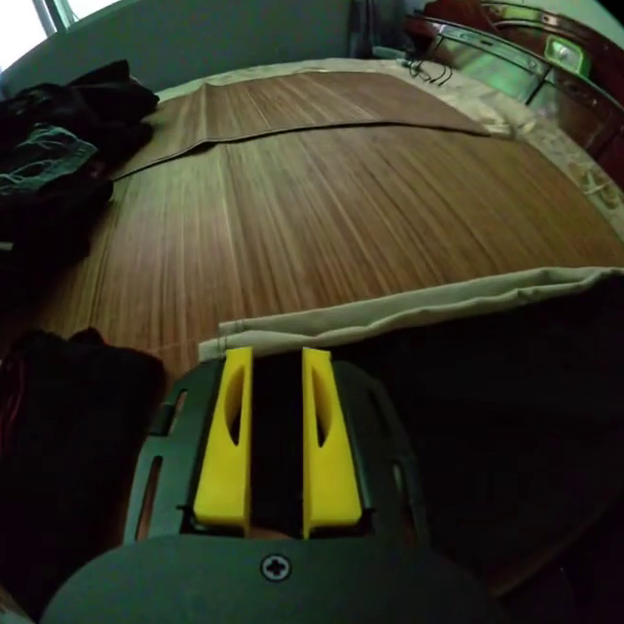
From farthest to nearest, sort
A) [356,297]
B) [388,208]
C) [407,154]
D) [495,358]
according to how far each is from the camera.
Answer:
1. [407,154]
2. [388,208]
3. [356,297]
4. [495,358]

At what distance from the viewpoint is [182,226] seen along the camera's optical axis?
17.26 inches

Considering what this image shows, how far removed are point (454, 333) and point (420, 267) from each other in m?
0.12

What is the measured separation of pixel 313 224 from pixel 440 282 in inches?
8.35

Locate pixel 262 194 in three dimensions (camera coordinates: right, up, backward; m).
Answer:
(-0.086, 0.221, -0.479)

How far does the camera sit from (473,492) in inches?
8.38

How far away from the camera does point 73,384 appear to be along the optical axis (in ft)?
0.83

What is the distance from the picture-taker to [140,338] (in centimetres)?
32.2

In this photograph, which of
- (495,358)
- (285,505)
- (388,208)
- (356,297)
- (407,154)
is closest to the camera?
(285,505)

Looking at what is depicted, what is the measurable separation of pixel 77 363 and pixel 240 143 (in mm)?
606

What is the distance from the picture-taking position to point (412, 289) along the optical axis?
0.37m

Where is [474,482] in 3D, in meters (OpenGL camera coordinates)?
(0.177, -0.166, -0.219)

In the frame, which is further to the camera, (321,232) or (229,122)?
(229,122)

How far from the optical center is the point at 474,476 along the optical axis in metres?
0.22

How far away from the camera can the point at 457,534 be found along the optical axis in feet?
0.62

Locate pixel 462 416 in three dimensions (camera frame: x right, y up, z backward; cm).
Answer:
(16.3, -10.3, -25.2)

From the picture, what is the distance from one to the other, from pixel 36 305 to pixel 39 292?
1.24 inches

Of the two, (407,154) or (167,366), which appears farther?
(407,154)

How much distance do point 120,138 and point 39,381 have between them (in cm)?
72.3

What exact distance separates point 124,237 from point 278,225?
0.991ft

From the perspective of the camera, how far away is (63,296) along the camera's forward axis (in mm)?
368

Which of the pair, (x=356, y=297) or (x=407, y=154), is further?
(x=407, y=154)

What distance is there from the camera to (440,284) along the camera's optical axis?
1.234ft
